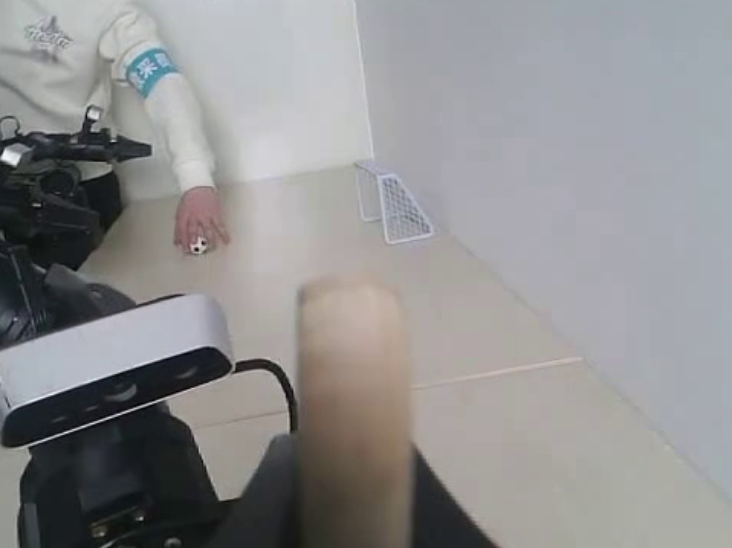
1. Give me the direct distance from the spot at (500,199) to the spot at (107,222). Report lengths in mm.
1120 millimeters
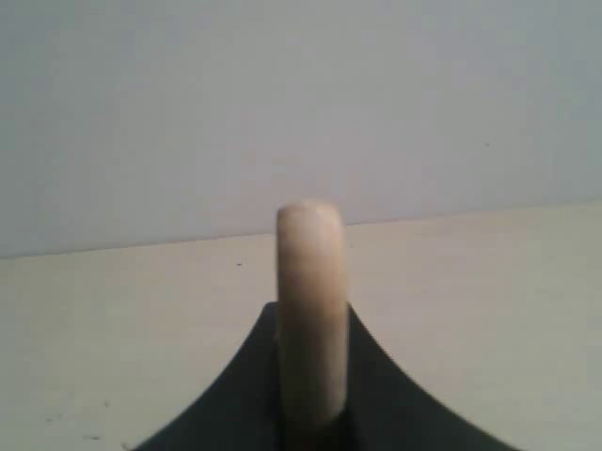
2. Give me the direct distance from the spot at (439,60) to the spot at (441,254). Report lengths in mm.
187 millimeters
